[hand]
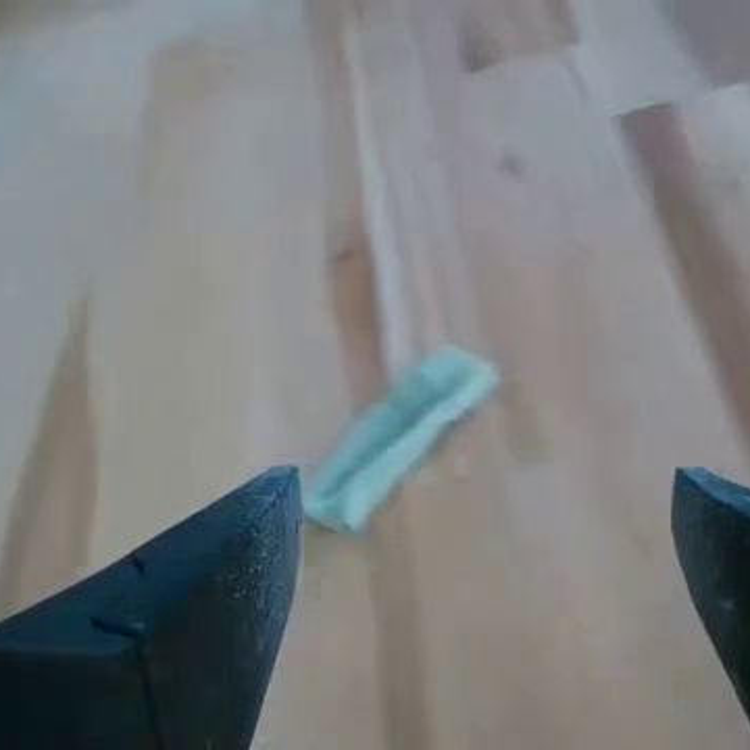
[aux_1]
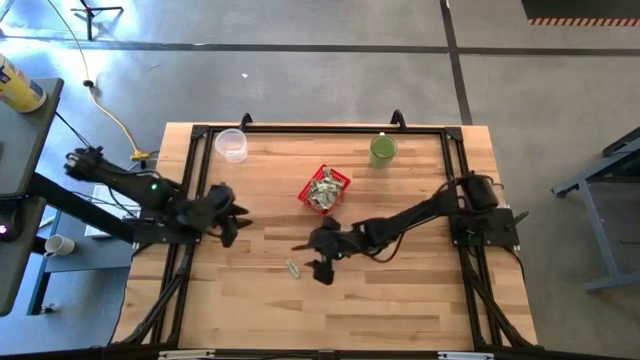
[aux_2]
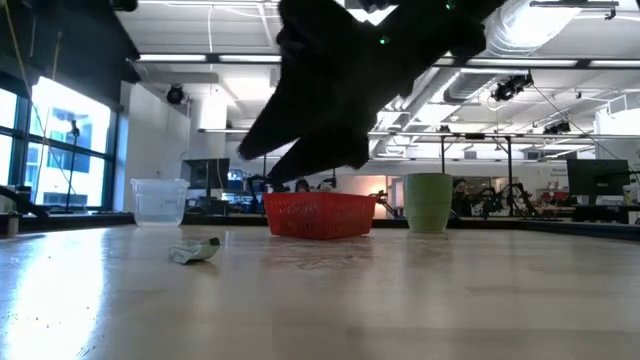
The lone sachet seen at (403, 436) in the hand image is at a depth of 19.2 centimeters.
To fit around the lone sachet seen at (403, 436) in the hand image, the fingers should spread 2.3 centimeters.
